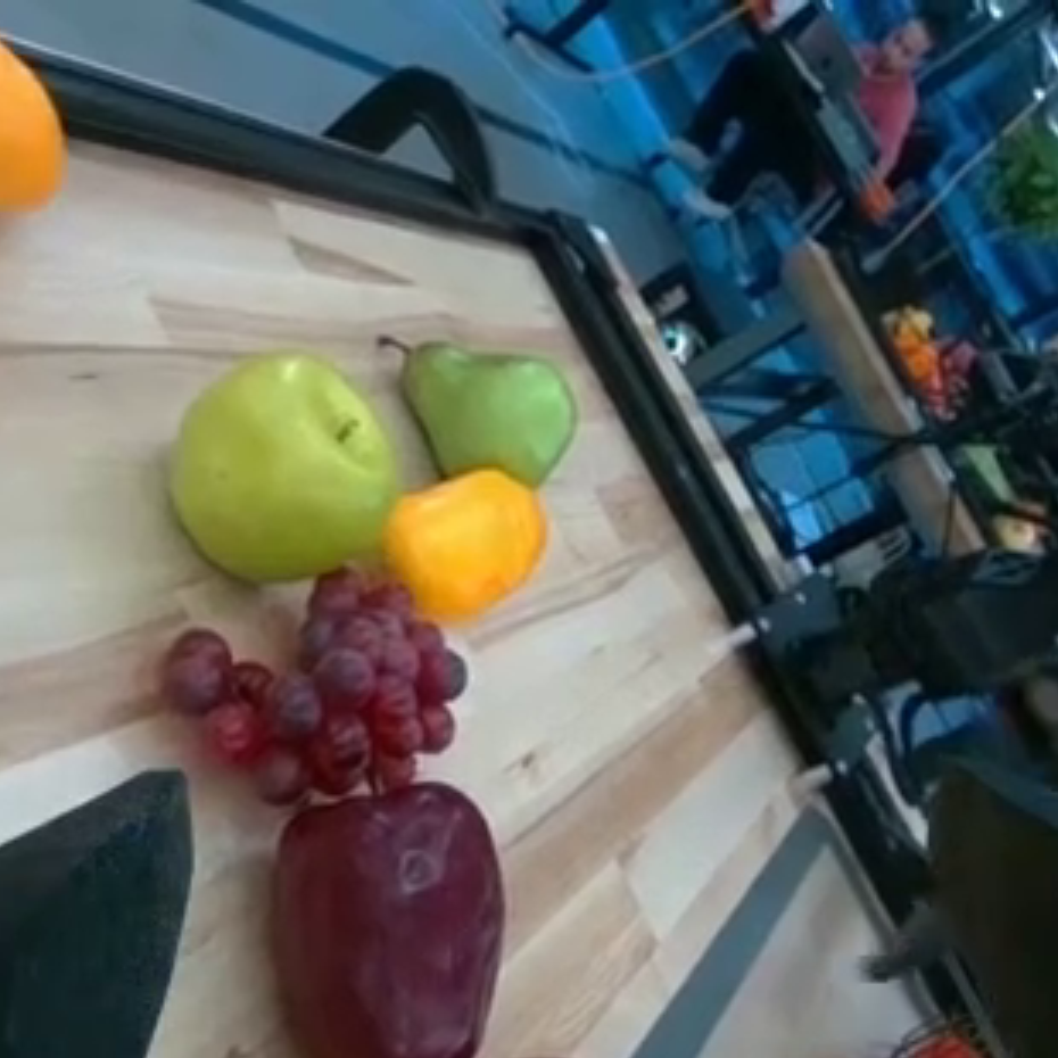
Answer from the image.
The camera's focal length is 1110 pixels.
Quick one: is the green apple at pixel <281, 462> under 3 cm wide? (yes/no) No.
Report the depth value at the dark maroon apple at pixel <387, 926>. Approx. 29.9 cm.
Kindly provide the distance between the dark maroon apple at pixel <387, 926> and the green pear at pixel <493, 397>. Approx. 28.7 cm.
Of the green pear at pixel <493, 397> and the green apple at pixel <281, 462>, which lies nearer to the camera? The green apple.
